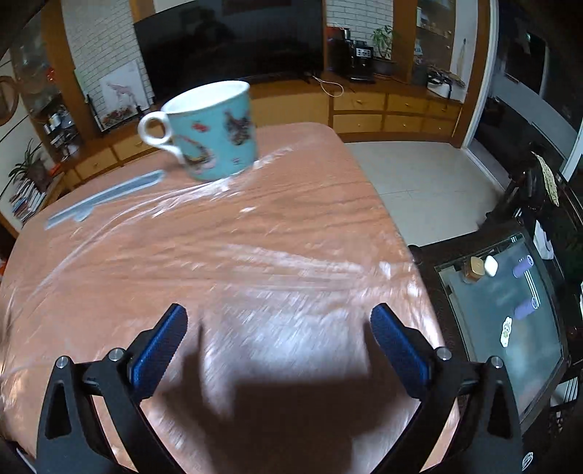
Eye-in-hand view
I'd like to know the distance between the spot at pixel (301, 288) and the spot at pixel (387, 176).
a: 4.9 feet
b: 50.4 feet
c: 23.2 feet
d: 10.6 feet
a
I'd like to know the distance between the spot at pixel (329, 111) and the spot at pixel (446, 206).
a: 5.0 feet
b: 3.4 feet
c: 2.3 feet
b
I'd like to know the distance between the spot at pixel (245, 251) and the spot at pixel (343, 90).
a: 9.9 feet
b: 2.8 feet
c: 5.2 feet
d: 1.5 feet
c
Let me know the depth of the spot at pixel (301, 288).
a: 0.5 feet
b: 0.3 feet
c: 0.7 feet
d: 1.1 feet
a
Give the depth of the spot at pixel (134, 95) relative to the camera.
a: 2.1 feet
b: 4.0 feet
b
